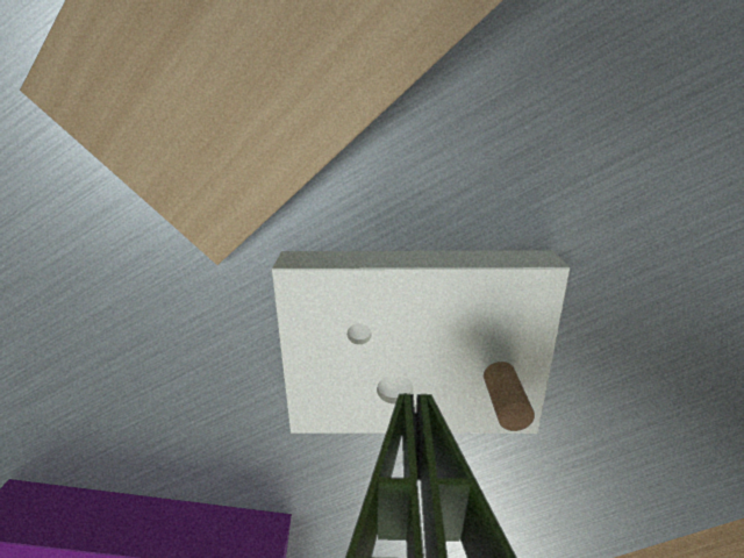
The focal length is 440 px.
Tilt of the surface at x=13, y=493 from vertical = 0°
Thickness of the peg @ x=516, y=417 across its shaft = 1.3 centimetres
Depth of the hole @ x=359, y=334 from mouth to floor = 0.4 centimetres
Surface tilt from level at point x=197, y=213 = 11°
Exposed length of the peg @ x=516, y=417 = 2.4 centimetres
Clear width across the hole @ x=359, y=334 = 1.0 centimetres
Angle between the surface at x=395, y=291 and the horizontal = 0°
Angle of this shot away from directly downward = 25°
